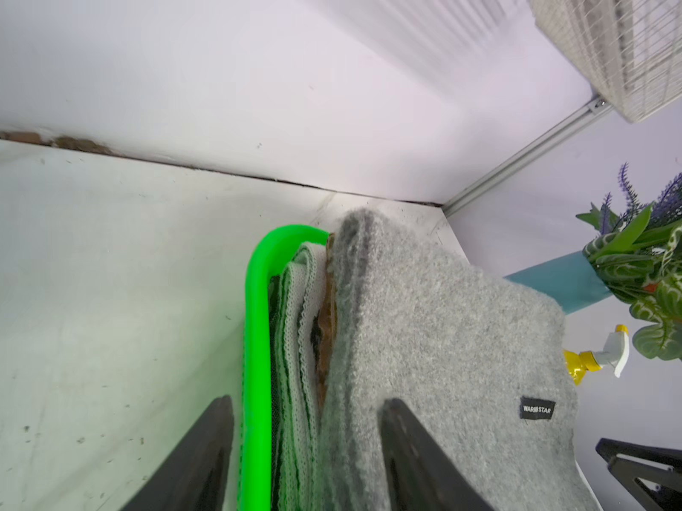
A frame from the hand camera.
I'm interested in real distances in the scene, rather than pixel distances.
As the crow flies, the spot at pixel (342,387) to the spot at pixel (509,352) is 18.9cm.
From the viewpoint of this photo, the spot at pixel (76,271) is 20.6cm away.
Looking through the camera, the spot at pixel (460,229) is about 82.6cm away.
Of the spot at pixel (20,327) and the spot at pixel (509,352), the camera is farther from the spot at pixel (509,352).
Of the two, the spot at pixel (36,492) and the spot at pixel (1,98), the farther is the spot at pixel (1,98).
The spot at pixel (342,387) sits 17.1cm from the camera.
